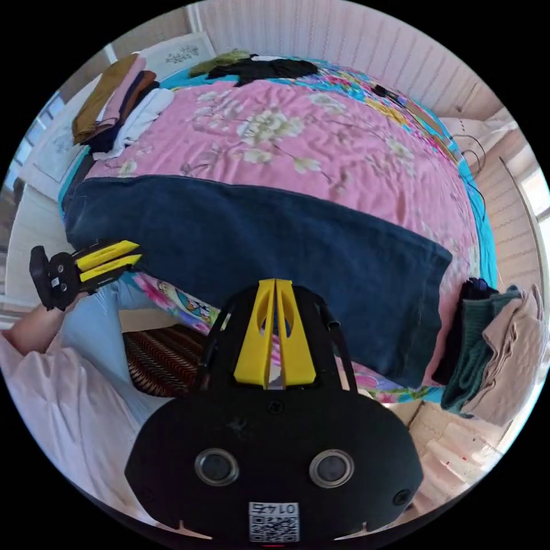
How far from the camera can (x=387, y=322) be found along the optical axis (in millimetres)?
222

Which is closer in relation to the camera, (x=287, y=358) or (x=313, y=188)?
(x=287, y=358)

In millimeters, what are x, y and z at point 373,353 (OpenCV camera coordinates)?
(168, 125, 223)

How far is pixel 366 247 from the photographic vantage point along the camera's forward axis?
0.750ft

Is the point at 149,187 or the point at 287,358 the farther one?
the point at 149,187

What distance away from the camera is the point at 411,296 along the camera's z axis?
22.1 cm

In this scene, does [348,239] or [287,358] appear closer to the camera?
[287,358]

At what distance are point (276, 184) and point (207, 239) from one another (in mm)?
154

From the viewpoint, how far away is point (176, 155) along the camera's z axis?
0.288 meters

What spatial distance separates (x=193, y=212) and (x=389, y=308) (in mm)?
374

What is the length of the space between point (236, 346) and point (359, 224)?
0.247 metres

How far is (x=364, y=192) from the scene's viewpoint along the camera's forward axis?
261 mm

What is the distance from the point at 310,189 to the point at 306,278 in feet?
0.530

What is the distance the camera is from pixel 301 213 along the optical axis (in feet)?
0.769

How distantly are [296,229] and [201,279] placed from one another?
0.168m

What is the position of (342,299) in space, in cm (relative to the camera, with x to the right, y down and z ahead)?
(10.3, 3.1, 22.7)

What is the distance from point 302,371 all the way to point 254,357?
0.022 meters

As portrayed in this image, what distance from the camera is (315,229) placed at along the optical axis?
23.2 centimetres

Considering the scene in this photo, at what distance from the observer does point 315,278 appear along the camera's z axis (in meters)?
0.231

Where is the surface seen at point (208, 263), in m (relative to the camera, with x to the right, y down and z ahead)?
(-0.103, -0.025, 0.243)

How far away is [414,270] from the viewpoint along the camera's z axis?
22.0 cm
